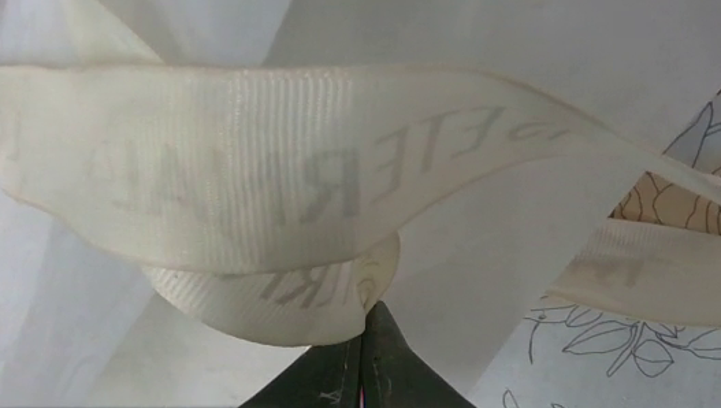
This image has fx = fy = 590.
straight-line distance the surface at (443, 275) to the surface at (271, 356) ... 7.8 cm
the surface at (650, 310) z-depth ... 14.1 cm
the surface at (28, 330) or the surface at (389, 400) farther away ... The surface at (28, 330)
the surface at (550, 6) observed depth ... 15.3 cm
the surface at (268, 99) z distance from camera ... 8.1 cm
more remote of the surface at (443, 275) and the surface at (271, 356) ... The surface at (271, 356)
distance between the surface at (550, 6) and the surface at (650, 310) ... 8.0 cm
